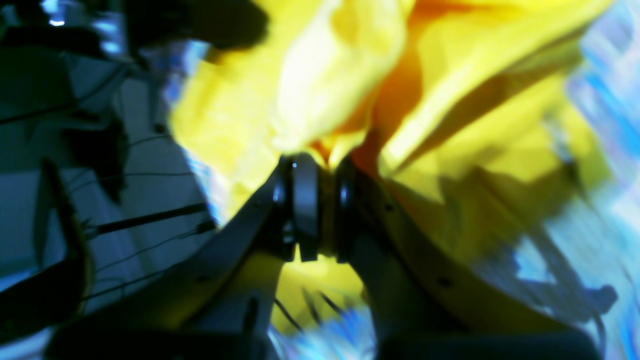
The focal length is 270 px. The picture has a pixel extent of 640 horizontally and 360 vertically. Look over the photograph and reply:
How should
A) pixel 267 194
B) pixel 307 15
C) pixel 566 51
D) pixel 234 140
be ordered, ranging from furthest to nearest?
1. pixel 234 140
2. pixel 307 15
3. pixel 566 51
4. pixel 267 194

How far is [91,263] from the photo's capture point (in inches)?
23.17

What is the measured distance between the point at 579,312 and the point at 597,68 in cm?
11.3

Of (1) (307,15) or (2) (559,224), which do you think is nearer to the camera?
(2) (559,224)

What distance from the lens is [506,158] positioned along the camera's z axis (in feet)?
0.45

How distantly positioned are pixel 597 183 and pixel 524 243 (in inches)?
1.60

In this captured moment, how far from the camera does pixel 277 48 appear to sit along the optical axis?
0.20 metres

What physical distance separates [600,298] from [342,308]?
146 mm

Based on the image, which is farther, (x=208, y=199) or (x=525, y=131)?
(x=208, y=199)

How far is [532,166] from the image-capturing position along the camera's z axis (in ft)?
0.43

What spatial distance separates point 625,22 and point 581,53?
1.7 centimetres

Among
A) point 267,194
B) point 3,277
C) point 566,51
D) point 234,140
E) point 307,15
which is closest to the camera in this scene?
point 267,194

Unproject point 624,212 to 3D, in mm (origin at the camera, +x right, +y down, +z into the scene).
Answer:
(132, 14, 117)

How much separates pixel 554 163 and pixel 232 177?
0.22 metres

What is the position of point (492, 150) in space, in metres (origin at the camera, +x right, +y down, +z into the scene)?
(0.086, -0.015, 0.136)

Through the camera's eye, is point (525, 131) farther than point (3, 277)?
No

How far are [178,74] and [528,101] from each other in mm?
272

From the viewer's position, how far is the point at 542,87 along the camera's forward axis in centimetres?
12.1

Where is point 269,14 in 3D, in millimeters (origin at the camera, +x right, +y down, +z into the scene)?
(-36, -118, 194)

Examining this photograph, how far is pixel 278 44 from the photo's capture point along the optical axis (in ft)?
0.65

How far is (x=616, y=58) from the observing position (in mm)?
111

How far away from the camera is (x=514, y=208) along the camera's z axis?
138 mm

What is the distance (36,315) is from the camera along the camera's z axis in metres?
0.47
